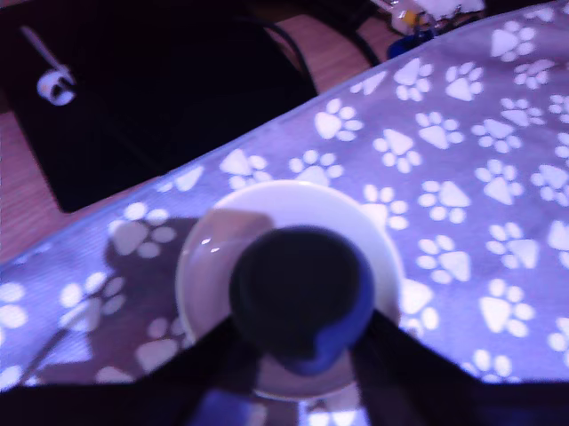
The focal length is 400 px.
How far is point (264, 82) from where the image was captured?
0.915 ft

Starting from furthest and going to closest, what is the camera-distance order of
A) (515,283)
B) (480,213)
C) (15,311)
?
(480,213) → (515,283) → (15,311)

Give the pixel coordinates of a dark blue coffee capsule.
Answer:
(302, 298)

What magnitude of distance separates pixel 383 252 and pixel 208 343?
82 millimetres

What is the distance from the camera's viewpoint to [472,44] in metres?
0.285

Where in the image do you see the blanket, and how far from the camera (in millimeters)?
(462,159), 276 millimeters

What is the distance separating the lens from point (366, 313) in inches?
3.68

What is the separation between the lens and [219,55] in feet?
0.931

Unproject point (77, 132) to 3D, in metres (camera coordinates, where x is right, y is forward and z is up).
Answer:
(-0.126, 0.243, 0.051)

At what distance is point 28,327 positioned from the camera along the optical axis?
0.611 ft

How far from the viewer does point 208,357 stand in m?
0.088

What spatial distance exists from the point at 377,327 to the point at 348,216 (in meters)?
0.068

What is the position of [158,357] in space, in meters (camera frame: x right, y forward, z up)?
(-0.063, 0.197, -0.069)

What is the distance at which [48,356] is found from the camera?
0.185 metres

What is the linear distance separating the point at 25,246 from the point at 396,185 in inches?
8.61

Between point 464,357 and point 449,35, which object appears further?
point 449,35

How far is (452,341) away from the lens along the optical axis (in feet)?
0.713

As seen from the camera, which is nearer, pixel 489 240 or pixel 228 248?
pixel 228 248

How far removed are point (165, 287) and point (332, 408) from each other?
10.3 cm
